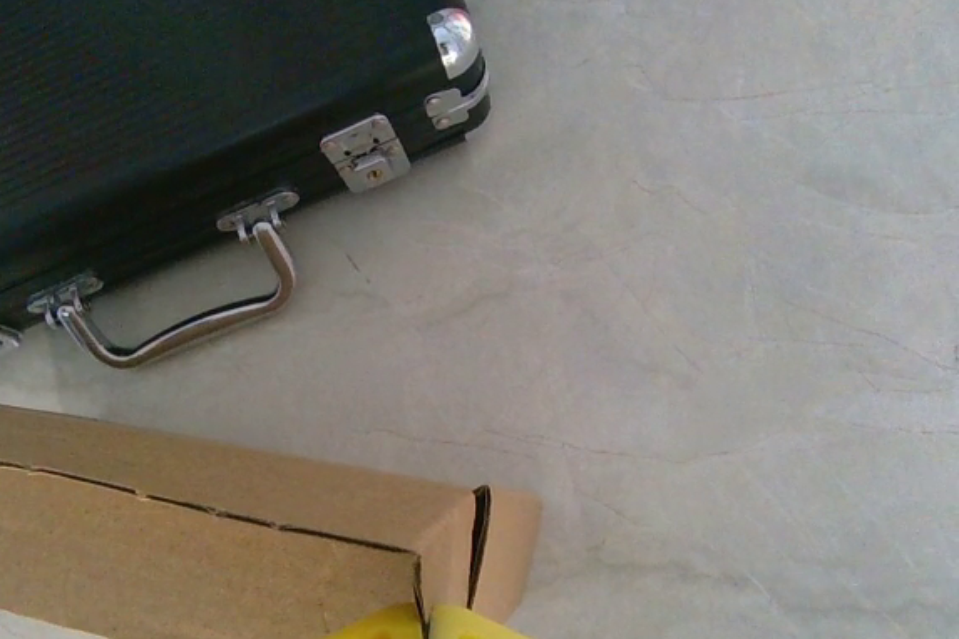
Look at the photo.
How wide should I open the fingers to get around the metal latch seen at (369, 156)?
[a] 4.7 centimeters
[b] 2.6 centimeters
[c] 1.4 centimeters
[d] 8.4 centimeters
b
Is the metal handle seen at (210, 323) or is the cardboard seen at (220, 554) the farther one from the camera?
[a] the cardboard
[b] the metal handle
b
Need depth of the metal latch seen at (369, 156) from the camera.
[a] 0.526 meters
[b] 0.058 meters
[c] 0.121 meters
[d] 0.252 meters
d
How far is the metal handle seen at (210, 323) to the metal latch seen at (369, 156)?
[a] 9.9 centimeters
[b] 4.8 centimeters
a
